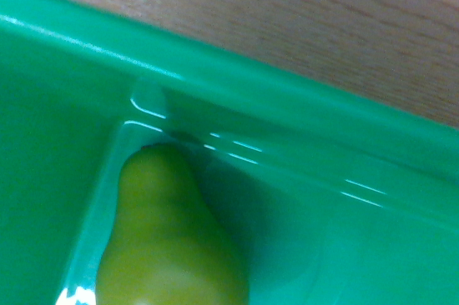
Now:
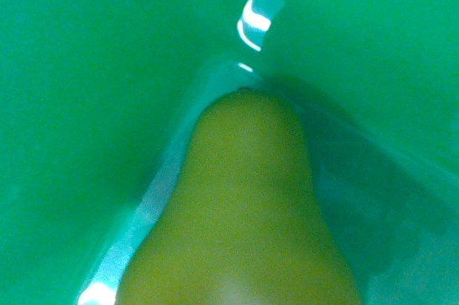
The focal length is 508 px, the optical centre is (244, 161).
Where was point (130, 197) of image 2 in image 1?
[81, 220]
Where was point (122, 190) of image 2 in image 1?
[74, 216]
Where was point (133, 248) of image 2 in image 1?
[89, 253]
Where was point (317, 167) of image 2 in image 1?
[200, 180]
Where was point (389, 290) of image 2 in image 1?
[260, 250]
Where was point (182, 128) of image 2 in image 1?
[107, 169]
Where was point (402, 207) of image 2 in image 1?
[259, 196]
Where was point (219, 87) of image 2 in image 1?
[127, 139]
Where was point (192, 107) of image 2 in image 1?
[112, 154]
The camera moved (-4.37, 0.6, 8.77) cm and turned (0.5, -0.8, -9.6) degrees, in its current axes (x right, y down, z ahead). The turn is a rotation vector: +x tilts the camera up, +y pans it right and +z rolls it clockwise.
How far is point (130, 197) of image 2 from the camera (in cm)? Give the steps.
Match in image 1: (81, 220)
Lens distortion: small
Without the rotation = (81, 220) rotated by (-0.5, 0.8, 9.6) degrees = (81, 197)
Parallax in x = 81 - 130 = -49 px
Pixels from centre = 81 - 244 = -163 px
Depth = (focal length * move right - pixels from centre * move ahead) / parallax = (508 * (-4.37) - (-163) * 8.77) / (-49) = (-2219.96 - (-1429.51)) / (-49) = -790.45 / (-49) = 16.1 cm
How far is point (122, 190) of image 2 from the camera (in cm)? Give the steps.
Match in image 1: (74, 216)
Lens distortion: small
Without the rotation = (74, 216) rotated by (-0.5, 0.8, 9.6) degrees = (75, 192)
Parallax in x = 75 - 122 = -47 px
Pixels from centre = 75 - 244 = -169 px
Depth = (focal length * move right - pixels from centre * move ahead) / parallax = (508 * (-4.37) - (-169) * 8.77) / (-47) = (-2219.96 - (-1482.13)) / (-47) = -737.83 / (-47) = 15.7 cm
